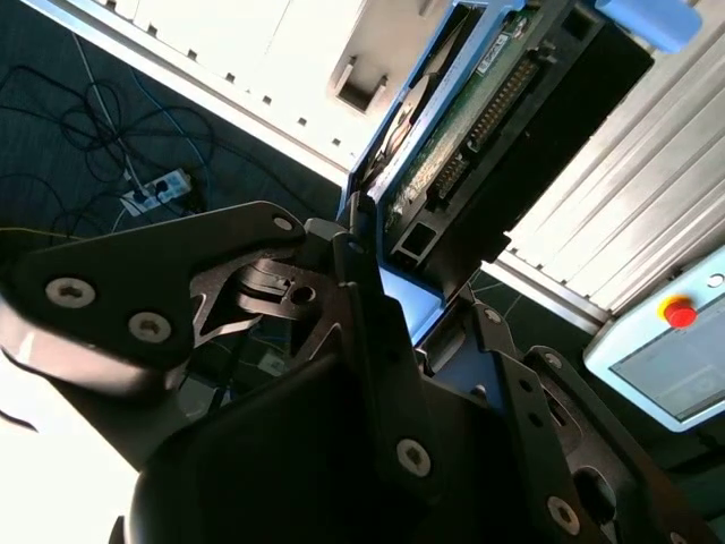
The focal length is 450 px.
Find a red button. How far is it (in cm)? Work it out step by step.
Pixel: (681, 314)
Edge pixels: (670, 324), (690, 303)
Span in pixels = √((690 - 670)² + (324 - 303)²) = 29 px
Real span ≈ 3.1 cm
Distance from the camera = focal length × real span / span in pixels = 450 × 3.1 / 29 = 48.1 cm
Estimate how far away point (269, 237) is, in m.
0.10
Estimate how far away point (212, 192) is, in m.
1.40
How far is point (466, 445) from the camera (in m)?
0.08
